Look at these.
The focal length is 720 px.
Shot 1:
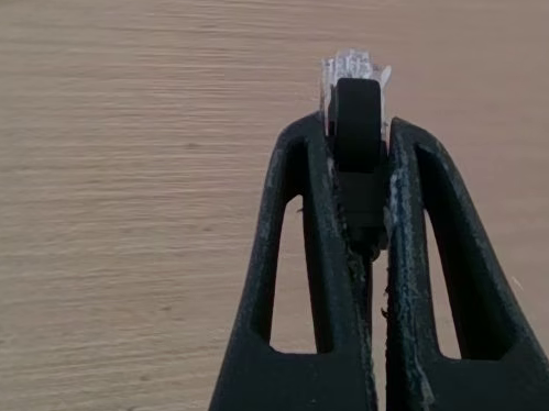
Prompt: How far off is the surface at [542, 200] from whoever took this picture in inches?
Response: 13.2in

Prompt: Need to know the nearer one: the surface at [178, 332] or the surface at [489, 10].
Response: The surface at [178, 332]

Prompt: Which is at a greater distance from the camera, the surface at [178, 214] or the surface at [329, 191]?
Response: The surface at [178, 214]

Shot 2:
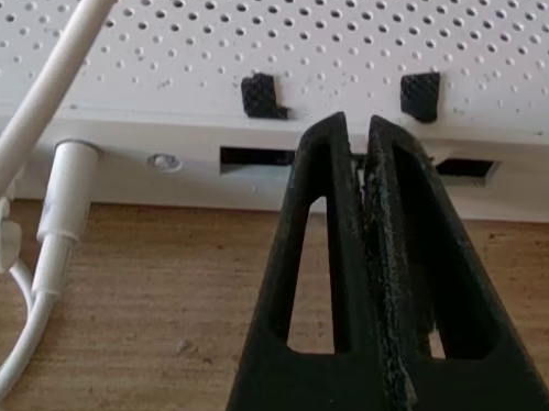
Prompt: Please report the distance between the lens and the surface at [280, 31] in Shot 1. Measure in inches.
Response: 12.9in

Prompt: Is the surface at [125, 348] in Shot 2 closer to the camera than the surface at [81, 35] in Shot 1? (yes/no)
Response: Yes

